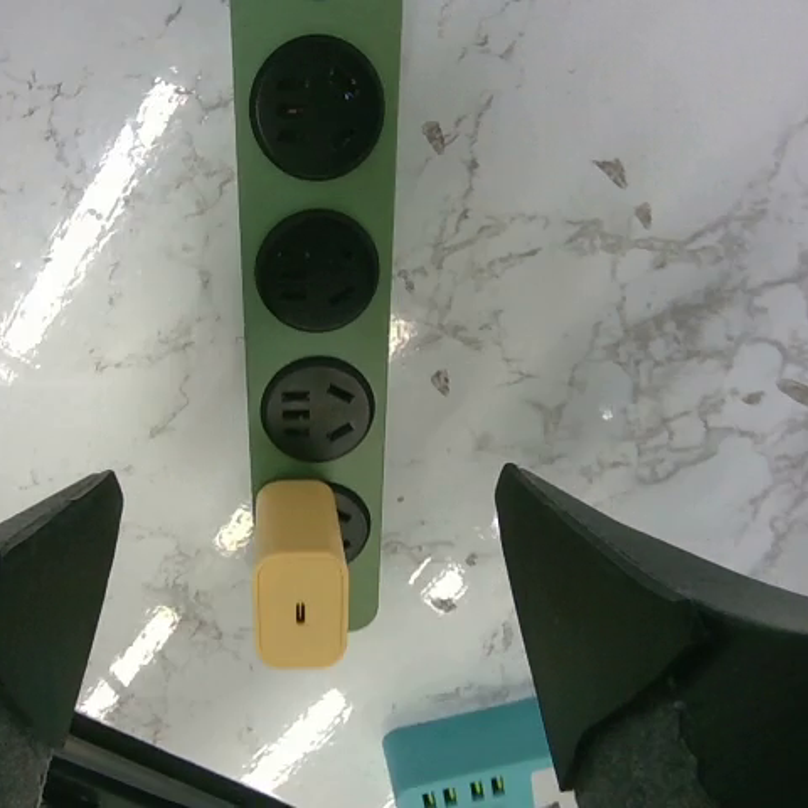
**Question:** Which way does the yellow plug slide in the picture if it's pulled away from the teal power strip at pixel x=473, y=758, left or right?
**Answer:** left

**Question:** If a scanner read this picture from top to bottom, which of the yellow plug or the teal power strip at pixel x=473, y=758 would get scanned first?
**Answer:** the yellow plug

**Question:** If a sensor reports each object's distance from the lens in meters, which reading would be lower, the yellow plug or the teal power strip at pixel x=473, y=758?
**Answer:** the yellow plug

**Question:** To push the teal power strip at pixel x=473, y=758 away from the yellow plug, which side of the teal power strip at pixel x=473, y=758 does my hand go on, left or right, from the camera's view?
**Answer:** left

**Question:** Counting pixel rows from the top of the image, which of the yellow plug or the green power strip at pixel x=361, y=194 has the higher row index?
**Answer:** the yellow plug

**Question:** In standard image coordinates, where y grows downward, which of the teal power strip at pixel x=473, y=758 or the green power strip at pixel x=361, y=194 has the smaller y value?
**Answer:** the green power strip

